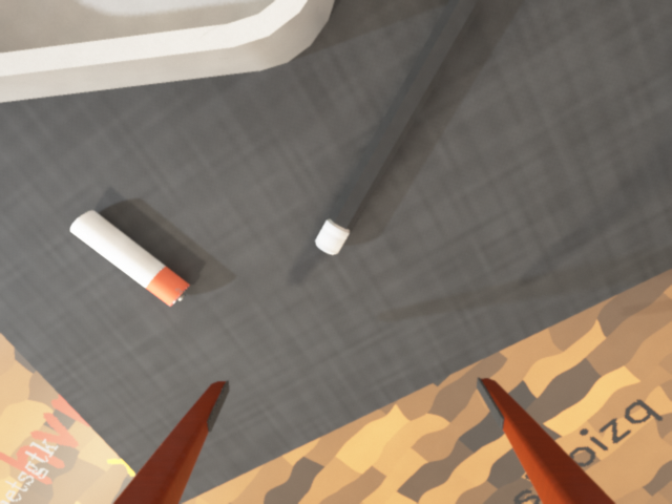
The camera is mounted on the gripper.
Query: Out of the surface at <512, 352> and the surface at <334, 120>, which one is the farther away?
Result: the surface at <512, 352>
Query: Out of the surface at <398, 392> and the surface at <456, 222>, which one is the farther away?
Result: the surface at <398, 392>
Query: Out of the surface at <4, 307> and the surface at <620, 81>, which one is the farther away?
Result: the surface at <4, 307>
